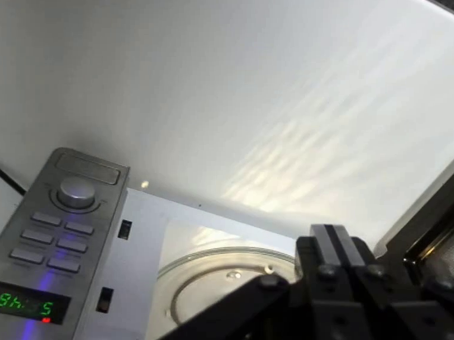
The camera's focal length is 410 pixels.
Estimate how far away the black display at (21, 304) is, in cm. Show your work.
Real span ≈ 2.1 cm
Opposite edges: (19, 316), (26, 287)
Span in pixels = √((26 − 19)² + (316 − 287)²) = 30 px
Depth = focal length × real span ÷ span in pixels = 410 × 2.1 ÷ 30 = 28.7 cm
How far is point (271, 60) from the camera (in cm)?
39.4
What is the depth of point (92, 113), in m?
0.420
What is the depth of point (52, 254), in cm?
32.3
